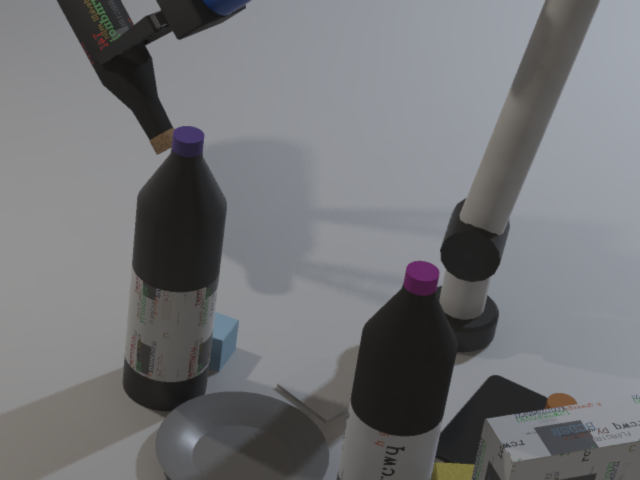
I need the actual distance from the bottle at <400, 384> to the surface at <138, 376>, not the on-screen one.
[1] 0.7 feet [2] 0.4 feet [3] 1.2 feet

[3] 1.2 feet

camera to the bottle at <400, 384> distance pls
[1] 5.6 feet [2] 17.4 feet [3] 3.2 feet [4] 9.9 feet

[1] 5.6 feet

In this image, which is closer: the surface at <116, 90> or the surface at <634, 181>?
[1] the surface at <634, 181> [2] the surface at <116, 90>

[2] the surface at <116, 90>

the camera and the surface at <609, 112> less than 20 feet apart?
[1] No [2] Yes

[2] Yes

Give the 3D distance separating the surface at <127, 298> and the surface at <182, 439>.
[1] 0.8 feet [2] 1.3 feet

[1] 0.8 feet

Please report the distance between the lens and the surface at <127, 298>.
[1] 6.9 feet [2] 3.2 feet

[1] 6.9 feet

What is the distance between the camera and the surface at <182, 439>?
[1] 12.3 feet [2] 23.9 feet [3] 6.3 feet

[3] 6.3 feet

I want to know how far the surface at <138, 376> is from the camera.
[1] 6.4 feet [2] 3.3 feet [3] 0.9 feet [4] 1.7 feet

[1] 6.4 feet

